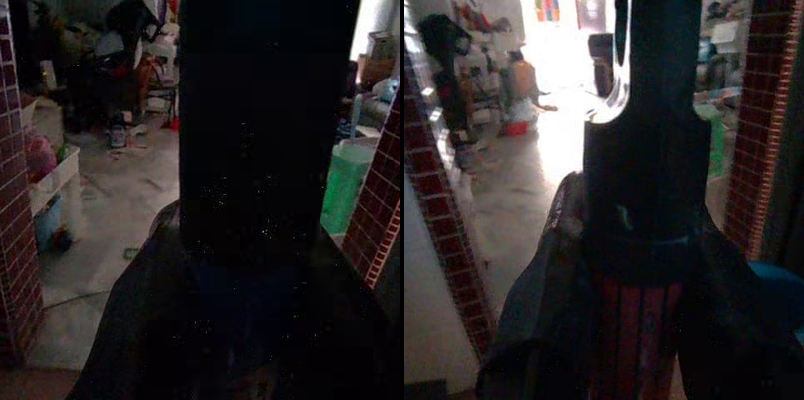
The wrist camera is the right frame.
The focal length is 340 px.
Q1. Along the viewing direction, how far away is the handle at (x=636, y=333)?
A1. ~68 mm

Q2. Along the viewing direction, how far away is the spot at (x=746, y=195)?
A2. ~1081 mm

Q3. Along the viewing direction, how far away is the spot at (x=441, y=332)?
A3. ~831 mm

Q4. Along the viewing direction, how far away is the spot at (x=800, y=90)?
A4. ~883 mm

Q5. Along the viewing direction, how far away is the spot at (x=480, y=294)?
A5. ~806 mm

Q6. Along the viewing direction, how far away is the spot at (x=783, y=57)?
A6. ~855 mm

